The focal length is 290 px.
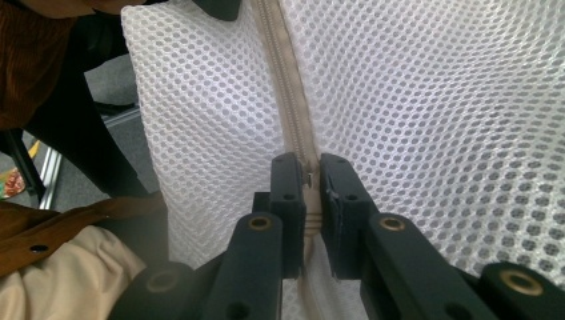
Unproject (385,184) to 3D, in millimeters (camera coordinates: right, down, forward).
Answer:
(44, 11, 124)

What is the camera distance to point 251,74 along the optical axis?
122 mm

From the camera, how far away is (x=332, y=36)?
0.404ft

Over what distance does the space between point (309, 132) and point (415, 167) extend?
5.2 cm

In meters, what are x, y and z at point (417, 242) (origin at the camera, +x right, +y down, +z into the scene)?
(0.029, 0.018, 0.063)

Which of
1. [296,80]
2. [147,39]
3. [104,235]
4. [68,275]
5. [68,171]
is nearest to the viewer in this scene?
[296,80]

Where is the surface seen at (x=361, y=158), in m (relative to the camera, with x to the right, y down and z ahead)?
(0.035, -0.001, 0.125)

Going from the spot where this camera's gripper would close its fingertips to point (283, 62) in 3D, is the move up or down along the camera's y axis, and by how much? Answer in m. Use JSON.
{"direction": "up", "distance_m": 0.043}

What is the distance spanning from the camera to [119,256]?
29.9cm

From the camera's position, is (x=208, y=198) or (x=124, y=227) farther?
(x=124, y=227)

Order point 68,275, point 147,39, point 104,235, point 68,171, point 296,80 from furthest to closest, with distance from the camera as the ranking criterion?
point 68,171, point 104,235, point 68,275, point 147,39, point 296,80

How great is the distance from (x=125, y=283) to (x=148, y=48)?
0.789 ft

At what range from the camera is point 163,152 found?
0.12 m

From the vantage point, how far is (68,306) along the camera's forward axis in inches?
9.64

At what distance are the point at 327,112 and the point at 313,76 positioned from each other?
1.5 centimetres

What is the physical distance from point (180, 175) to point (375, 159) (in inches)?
3.25

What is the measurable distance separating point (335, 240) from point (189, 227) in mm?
71

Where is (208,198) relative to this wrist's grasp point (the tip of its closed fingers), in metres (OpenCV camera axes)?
(-0.039, 0.009, 0.008)

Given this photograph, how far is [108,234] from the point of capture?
0.33 m

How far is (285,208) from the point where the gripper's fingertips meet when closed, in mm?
38

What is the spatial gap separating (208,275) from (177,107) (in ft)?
0.27

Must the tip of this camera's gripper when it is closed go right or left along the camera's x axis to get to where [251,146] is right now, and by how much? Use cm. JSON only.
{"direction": "left", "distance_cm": 2.1}

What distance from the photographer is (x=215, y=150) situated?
0.387 feet

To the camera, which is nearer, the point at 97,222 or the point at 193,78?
the point at 193,78

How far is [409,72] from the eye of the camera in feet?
0.46

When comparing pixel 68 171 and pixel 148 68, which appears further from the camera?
pixel 68 171

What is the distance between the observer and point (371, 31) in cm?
13.6
